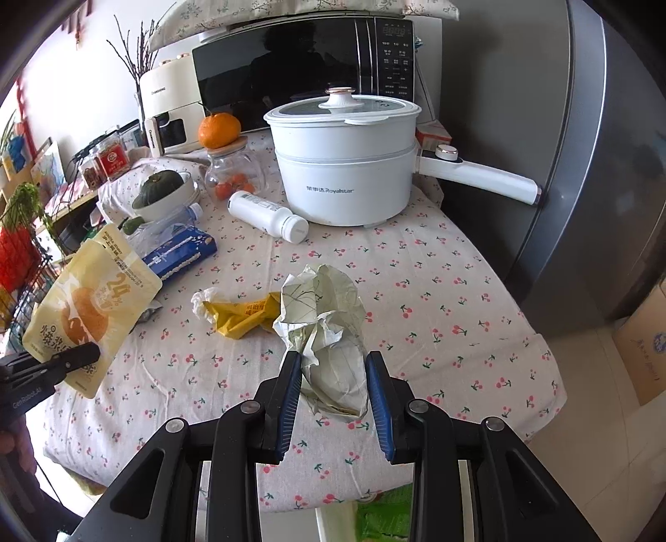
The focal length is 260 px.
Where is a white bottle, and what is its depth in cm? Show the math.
Location: (266, 214)
Edges: (262, 231), (274, 202)
Span in the image = sqrt((274 - 262)^2 + (231 - 202)^2) = 31 px
Actual span ≈ 4.7 cm
Depth = focal length * actual span / span in the image = 260 * 4.7 / 31 = 39.4 cm
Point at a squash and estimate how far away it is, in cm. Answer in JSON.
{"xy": [166, 192], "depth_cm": 40.3}
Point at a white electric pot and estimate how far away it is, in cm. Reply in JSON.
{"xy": [345, 163], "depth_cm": 29.1}
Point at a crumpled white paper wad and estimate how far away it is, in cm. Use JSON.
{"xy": [328, 329], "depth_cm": 11.0}
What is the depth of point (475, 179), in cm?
31.1
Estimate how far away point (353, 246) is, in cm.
36.1
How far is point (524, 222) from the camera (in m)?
0.360
